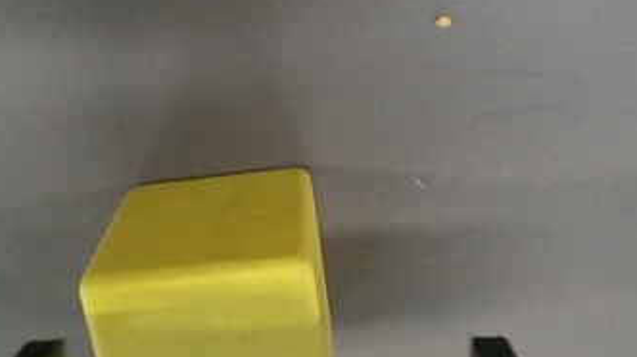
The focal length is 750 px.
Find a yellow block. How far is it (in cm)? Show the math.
Location: (213, 315)
Edge pixels: (90, 333), (328, 304)
Span in the image = √((328 - 90)² + (333 - 304)²) = 240 px
Real span ≈ 5.0 cm
Distance from the camera = focal length · real span / span in the image = 750 · 5.0 / 240 = 15.6 cm
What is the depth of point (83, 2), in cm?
18.1
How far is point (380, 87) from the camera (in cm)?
18.8
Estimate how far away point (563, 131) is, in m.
0.192
